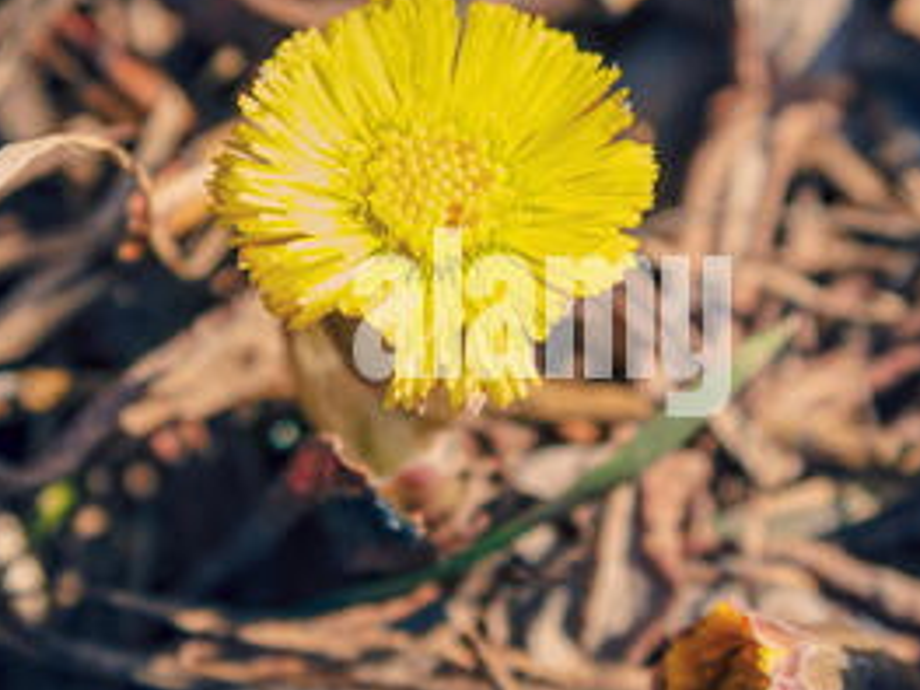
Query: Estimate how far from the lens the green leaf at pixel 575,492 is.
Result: Approximately 0.081 meters.
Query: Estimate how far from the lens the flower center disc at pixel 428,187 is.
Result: Approximately 0.073 meters.
